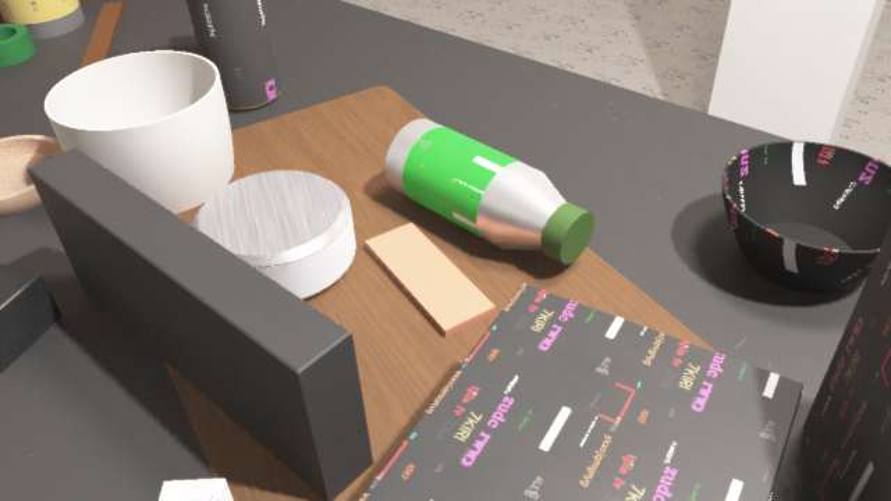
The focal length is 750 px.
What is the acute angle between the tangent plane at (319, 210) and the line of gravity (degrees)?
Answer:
90
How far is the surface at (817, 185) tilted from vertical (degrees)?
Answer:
26
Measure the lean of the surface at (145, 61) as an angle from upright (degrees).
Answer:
0
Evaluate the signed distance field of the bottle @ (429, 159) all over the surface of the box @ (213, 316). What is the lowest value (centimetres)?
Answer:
13.5
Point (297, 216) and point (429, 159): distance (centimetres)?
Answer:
8.2
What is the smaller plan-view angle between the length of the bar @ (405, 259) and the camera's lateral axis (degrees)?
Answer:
58
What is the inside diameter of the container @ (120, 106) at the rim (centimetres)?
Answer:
9.8
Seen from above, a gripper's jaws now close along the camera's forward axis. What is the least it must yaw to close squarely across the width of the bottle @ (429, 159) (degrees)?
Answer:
44
